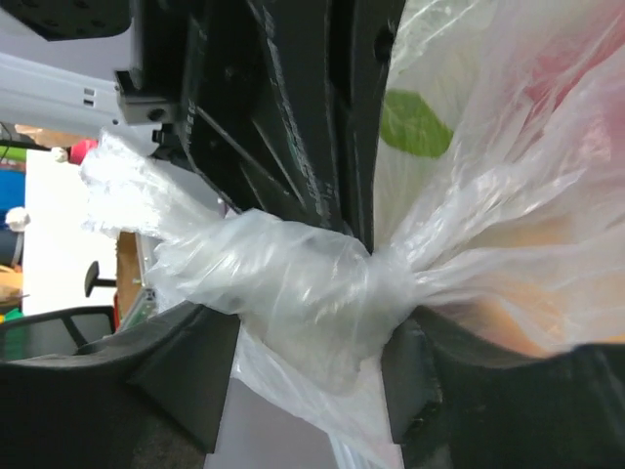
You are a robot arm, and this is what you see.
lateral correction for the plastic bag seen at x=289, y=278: left by 0.003 metres
